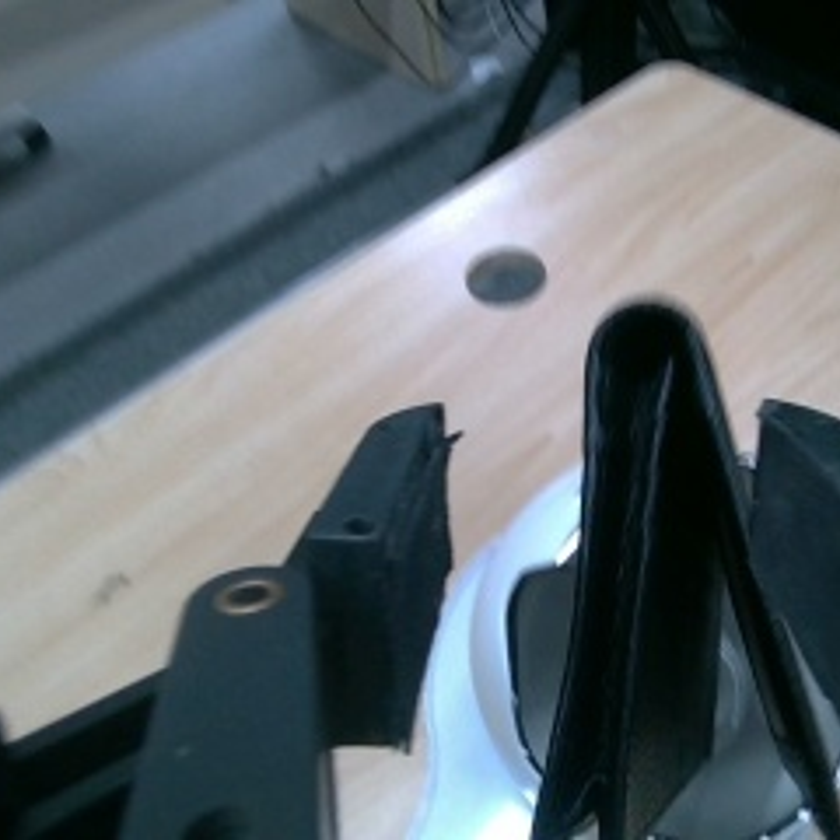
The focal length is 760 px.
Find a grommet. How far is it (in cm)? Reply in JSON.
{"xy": [509, 274], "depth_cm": 45.7}
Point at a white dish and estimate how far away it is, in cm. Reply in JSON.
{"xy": [481, 617], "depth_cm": 23.9}
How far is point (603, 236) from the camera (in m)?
0.473
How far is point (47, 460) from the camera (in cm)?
40.4
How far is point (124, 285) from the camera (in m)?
1.293
